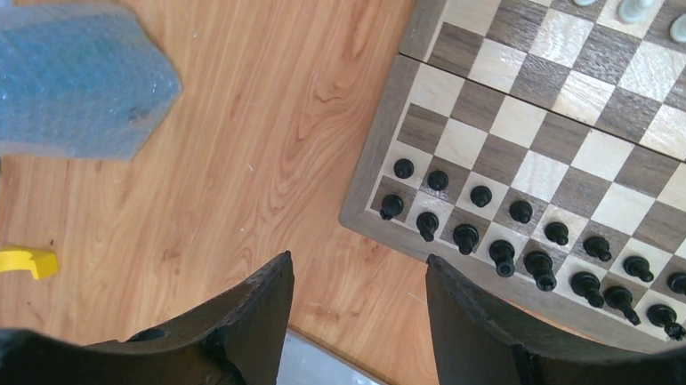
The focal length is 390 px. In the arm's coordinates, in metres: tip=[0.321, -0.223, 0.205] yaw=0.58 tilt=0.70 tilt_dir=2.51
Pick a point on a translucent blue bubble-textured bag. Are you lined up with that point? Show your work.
Translucent blue bubble-textured bag: at (79, 84)
Spot straight below the gripper: (419, 191)
Error right in the picture ≈ -0.237 m
Error up in the picture ≈ 0.078 m
Picture right, in the arm's axes = (cos(yaw), sin(yaw)) = (cos(0.58), sin(0.58)) = (0.836, 0.548)
Picture up, in the arm's axes = (-sin(yaw), cos(yaw)) = (-0.548, 0.836)
Move = error right × picture right + error up × picture up = -0.237 × (0.836, 0.548) + 0.078 × (-0.548, 0.836) = (-0.241, -0.065) m
Target = tip + move = (0.321, -0.223) + (-0.241, -0.065) = (0.080, -0.288) m
Length of the move = √((-0.241)² + (-0.065)²) = 0.250 m
Lined up (within 0.02 m)? 0.250 ≥ 0.02, so no
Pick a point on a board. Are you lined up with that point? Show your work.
Board: at (632, 196)
Spot straight below the gripper: (419, 191)
Error right in the picture ≈ 0.148 m
Error up in the picture ≈ 0.006 m
Picture right, in the arm's axes = (cos(yaw), sin(yaw)) = (cos(0.58), sin(0.58)) = (0.836, 0.548)
Picture up, in the arm's axes = (-sin(yaw), cos(yaw)) = (-0.548, 0.836)
Move = error right × picture right + error up × picture up = 0.148 × (0.836, 0.548) + 0.006 × (-0.548, 0.836) = (0.120, 0.086) m
Target = tip + move = (0.321, -0.223) + (0.120, 0.086) = (0.441, -0.137) m
Length of the move = √(0.120² + 0.086²) = 0.148 m
Lined up (within 0.02 m)? 0.148 ≥ 0.02, so no
